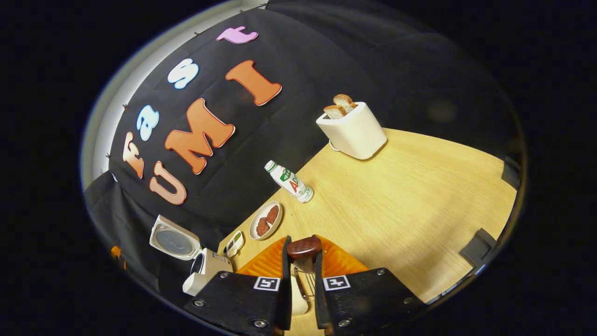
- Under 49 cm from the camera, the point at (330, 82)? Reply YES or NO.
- NO.
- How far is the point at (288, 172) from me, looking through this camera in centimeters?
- 47.3 cm.
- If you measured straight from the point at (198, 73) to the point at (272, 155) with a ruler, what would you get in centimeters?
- 69.8 cm.
